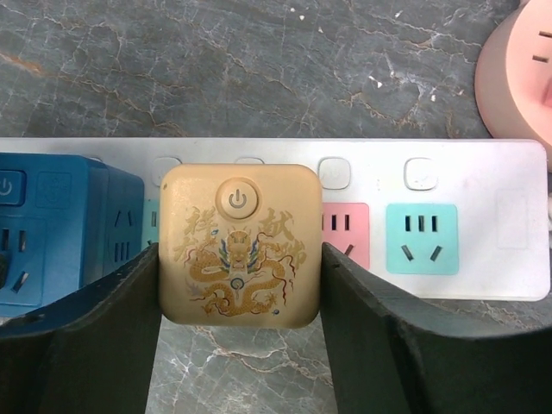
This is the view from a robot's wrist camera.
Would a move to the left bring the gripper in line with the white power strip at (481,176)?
no

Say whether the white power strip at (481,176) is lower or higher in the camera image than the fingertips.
higher

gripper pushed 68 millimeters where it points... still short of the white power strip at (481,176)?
no

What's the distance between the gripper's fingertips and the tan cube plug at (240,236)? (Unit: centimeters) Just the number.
2.6

